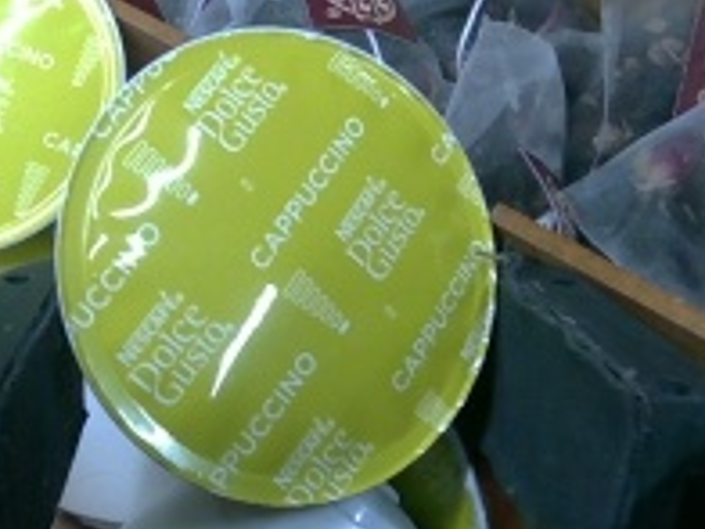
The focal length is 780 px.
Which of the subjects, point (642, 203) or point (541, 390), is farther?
point (642, 203)

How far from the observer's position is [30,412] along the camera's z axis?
0.074 metres

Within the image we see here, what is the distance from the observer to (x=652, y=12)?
0.131 meters

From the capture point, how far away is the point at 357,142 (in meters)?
0.082

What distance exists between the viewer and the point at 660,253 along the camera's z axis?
12.5cm

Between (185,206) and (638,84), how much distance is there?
0.280 feet

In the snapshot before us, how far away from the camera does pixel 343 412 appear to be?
0.079 meters

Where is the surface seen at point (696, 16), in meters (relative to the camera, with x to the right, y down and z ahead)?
(0.051, -0.038, 0.129)

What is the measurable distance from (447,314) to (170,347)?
0.029m

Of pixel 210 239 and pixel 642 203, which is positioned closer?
pixel 210 239

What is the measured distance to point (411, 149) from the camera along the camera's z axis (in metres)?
0.083

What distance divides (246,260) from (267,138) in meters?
0.013

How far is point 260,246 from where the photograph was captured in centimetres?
7.8

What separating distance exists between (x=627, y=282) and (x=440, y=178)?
0.021 m

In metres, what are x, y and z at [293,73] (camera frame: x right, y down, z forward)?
(-0.006, -0.020, 0.082)

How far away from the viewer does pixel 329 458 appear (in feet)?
0.255

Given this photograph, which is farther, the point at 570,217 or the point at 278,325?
the point at 570,217

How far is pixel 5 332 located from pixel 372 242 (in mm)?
39

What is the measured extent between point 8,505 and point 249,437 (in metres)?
0.024

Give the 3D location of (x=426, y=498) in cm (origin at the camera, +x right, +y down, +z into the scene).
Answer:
(0.8, 2.6, 8.8)

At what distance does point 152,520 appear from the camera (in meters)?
0.079
